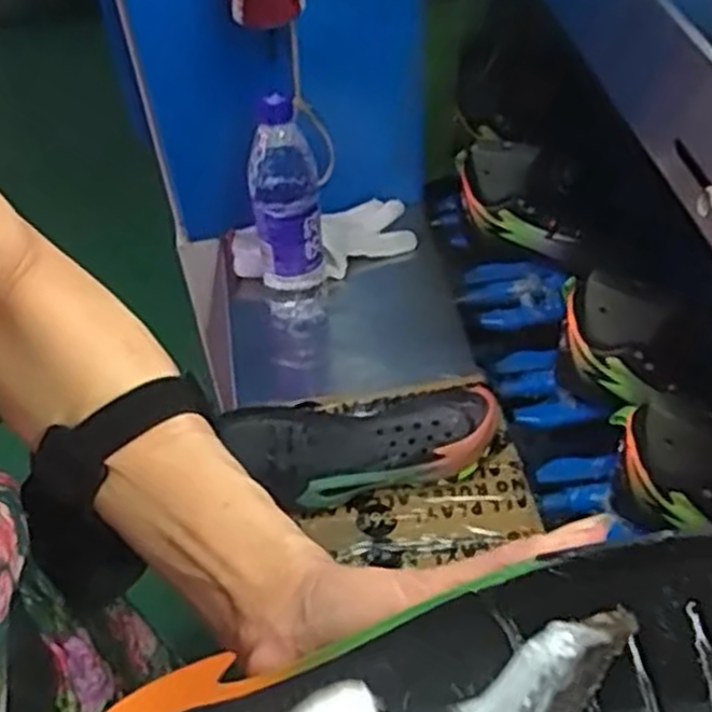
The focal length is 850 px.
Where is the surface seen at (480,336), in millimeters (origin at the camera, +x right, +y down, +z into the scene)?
(131, -16, 926)

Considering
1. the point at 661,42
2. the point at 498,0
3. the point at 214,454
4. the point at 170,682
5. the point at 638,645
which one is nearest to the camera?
the point at 638,645

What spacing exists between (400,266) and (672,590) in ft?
2.421

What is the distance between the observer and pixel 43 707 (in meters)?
0.347

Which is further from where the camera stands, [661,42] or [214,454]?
[661,42]

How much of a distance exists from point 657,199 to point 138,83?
1.744 ft

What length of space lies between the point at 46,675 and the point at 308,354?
1.856 feet

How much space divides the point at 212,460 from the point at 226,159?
68.4 centimetres

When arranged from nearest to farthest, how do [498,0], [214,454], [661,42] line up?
1. [214,454]
2. [661,42]
3. [498,0]

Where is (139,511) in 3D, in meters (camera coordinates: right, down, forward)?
(-0.089, 0.064, 0.340)

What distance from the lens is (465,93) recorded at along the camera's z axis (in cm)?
104.8

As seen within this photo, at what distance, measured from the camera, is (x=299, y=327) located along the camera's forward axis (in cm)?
88.1

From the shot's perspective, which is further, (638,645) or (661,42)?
(661,42)

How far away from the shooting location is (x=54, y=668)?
361 mm

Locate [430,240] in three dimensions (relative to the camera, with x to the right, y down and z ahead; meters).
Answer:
(0.083, -0.127, 1.013)

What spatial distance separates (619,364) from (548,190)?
231mm

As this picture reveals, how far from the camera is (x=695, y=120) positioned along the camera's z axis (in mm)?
471

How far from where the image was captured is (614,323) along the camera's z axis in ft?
2.549

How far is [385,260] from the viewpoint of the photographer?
0.956m

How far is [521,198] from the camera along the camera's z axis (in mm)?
933

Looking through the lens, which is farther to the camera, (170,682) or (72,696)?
(72,696)

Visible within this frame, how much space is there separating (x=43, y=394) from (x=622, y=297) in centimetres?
54.3

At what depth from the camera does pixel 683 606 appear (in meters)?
0.230
